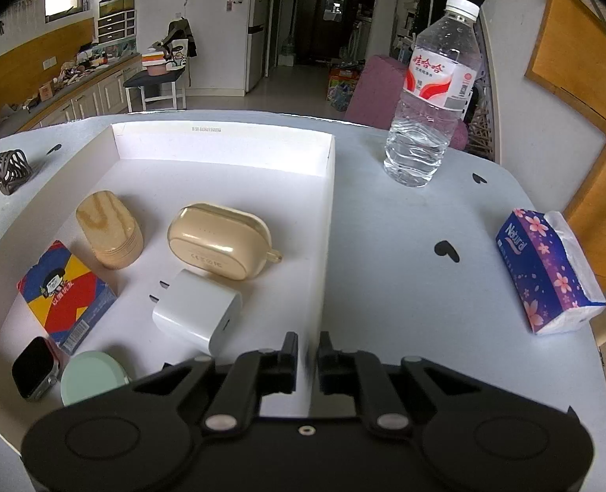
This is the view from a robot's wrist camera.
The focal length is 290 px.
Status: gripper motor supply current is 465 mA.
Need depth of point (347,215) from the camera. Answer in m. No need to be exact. 0.27 meters
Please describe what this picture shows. The picture shows a black gripper over a pale table holding a white tray of small items, such as a charger and a tan case, with a water bottle and a tissue pack beside the tray and a room in the background.
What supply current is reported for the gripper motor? The reported gripper motor supply current is 465 mA.
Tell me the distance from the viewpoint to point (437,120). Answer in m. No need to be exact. 0.25 meters
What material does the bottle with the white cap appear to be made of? The bottle appears to be made of clear plastic.
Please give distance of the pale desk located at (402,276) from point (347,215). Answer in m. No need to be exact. 0.08 meters
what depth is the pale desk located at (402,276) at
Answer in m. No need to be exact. 0.22 meters
